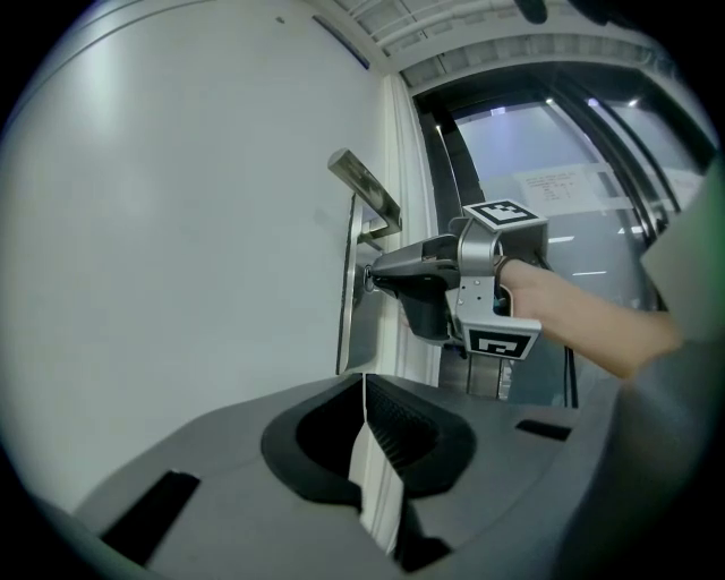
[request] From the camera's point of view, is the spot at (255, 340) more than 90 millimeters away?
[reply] yes
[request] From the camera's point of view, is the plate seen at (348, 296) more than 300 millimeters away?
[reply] no
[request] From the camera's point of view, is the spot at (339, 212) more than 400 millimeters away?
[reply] no
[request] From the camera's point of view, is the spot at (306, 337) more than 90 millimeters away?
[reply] yes
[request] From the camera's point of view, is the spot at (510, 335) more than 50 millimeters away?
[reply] yes
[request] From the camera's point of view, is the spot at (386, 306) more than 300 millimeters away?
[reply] no
